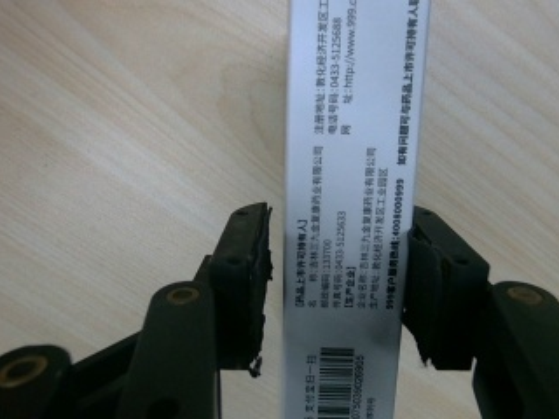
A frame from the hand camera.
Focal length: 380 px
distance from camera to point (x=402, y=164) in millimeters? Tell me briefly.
Relative to the camera, point (x=402, y=164) sits at a depth of 78 millimeters.
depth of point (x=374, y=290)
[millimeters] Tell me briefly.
Point (x=374, y=290) has a depth from the camera of 84 millimeters.
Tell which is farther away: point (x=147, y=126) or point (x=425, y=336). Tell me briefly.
Of point (x=147, y=126) and point (x=425, y=336), the camera is farther from point (x=147, y=126).
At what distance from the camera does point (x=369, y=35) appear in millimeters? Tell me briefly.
From where the picture was taken, point (x=369, y=35) is about 73 millimeters away.
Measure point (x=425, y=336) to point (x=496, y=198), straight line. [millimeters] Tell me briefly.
Between point (x=425, y=336) and point (x=496, y=198), the distance is 130 millimeters.
